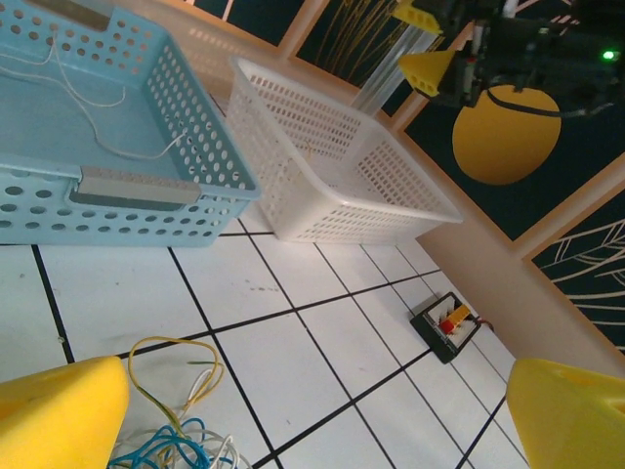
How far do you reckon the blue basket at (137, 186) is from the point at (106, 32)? 29.1 cm
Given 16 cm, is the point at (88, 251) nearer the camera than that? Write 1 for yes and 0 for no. 0
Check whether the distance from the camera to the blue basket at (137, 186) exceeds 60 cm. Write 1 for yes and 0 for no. 0
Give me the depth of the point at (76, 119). 37.8 cm
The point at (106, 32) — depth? 42.8 cm
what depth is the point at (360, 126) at 68.9 cm
